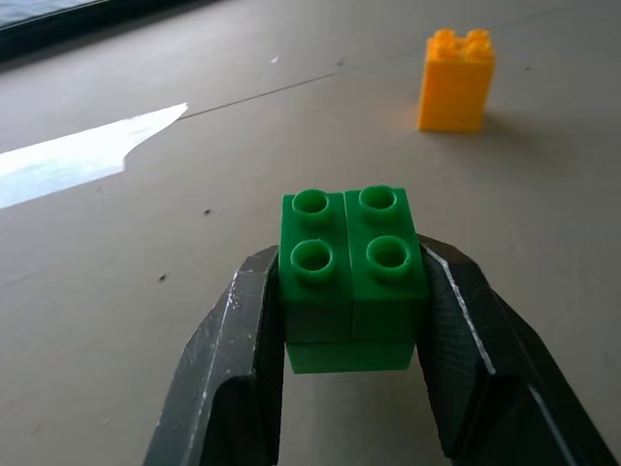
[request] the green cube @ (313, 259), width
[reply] Approx. 1.6 cm
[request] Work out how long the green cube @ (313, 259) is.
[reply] Approx. 3.6 cm
